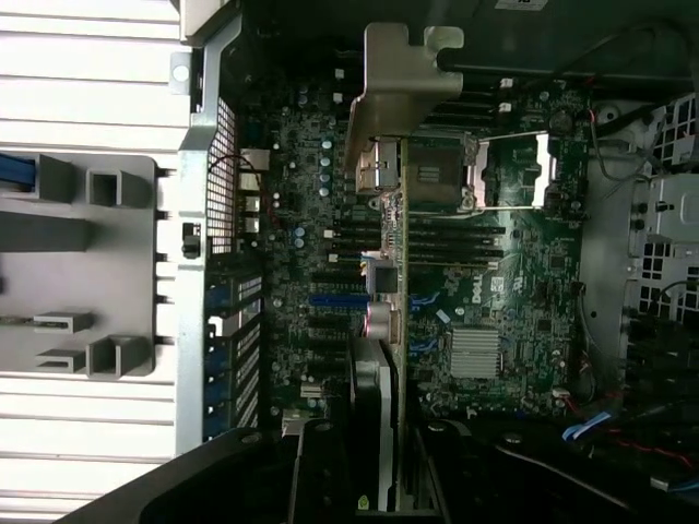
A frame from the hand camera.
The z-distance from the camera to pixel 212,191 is 29.4 centimeters.
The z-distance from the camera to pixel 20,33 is 39.3 centimeters.
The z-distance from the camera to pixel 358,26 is 31.6 centimeters.
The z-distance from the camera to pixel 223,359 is 27.9 centimeters.
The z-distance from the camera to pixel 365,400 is 12.8 centimeters.
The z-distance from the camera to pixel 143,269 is 40.3 centimeters.
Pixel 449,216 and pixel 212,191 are 20.4 centimeters apart.
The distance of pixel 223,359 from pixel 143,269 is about 17.6 centimeters.
